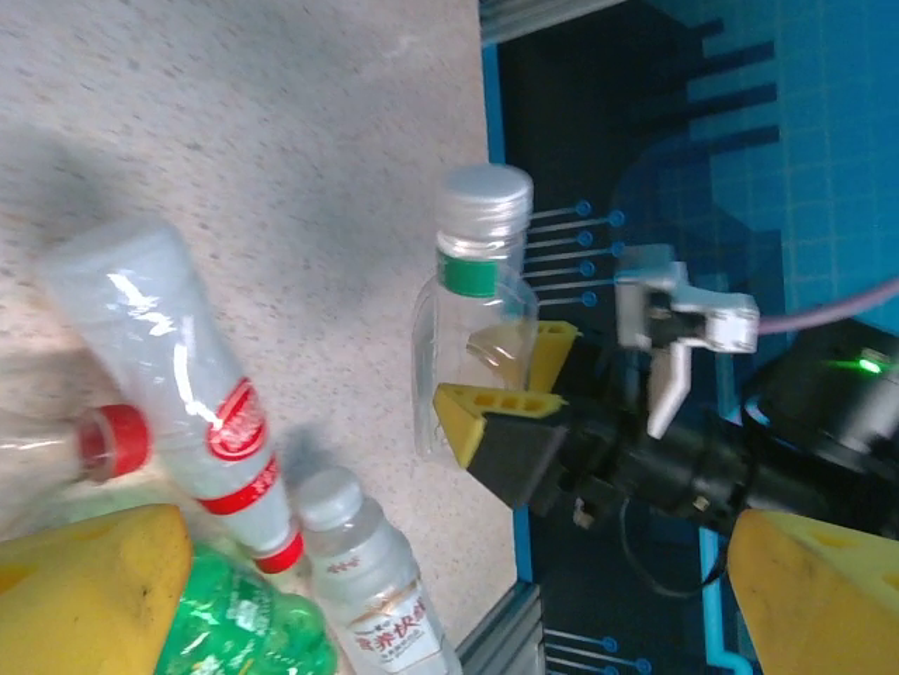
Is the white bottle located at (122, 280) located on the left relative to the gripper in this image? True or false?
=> true
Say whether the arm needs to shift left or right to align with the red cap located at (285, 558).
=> left
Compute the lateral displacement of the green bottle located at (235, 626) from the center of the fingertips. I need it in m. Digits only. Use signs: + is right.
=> -0.098
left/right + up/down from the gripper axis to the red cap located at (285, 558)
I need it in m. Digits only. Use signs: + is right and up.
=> [-0.097, -0.180]
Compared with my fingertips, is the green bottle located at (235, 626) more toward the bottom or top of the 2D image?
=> bottom
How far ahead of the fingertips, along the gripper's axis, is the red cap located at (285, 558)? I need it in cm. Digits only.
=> 14.9
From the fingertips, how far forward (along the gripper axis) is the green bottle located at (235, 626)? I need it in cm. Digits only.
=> 8.6
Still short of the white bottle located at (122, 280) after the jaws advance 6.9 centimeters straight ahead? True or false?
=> true
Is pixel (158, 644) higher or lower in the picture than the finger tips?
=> lower
